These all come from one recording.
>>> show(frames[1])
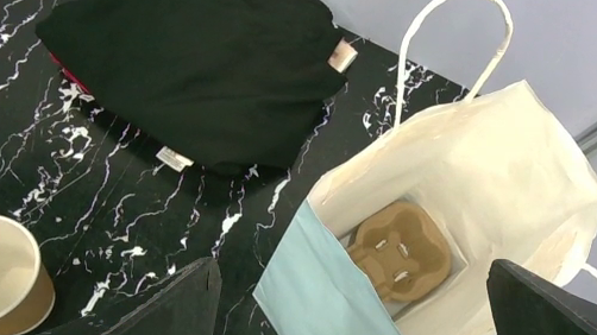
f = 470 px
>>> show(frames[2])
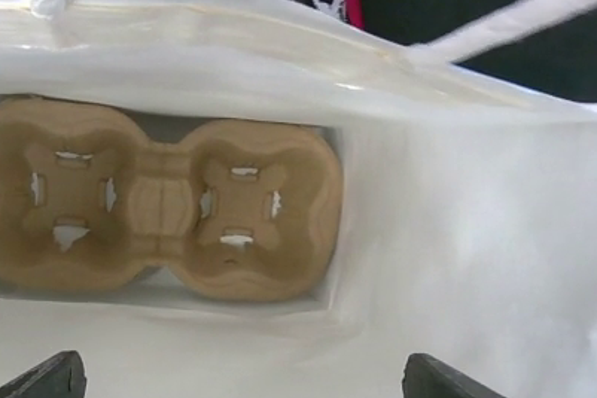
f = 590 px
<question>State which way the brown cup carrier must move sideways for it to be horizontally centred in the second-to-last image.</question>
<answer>left</answer>
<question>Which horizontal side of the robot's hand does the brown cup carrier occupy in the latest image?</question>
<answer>left</answer>
